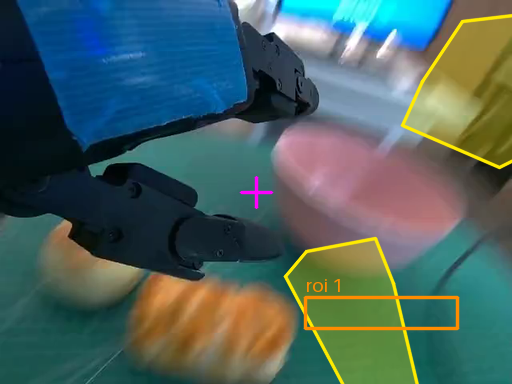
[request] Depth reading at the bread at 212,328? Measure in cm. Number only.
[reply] 19.0
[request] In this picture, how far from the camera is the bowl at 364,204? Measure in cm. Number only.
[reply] 40.2
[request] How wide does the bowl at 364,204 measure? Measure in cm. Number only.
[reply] 15.4
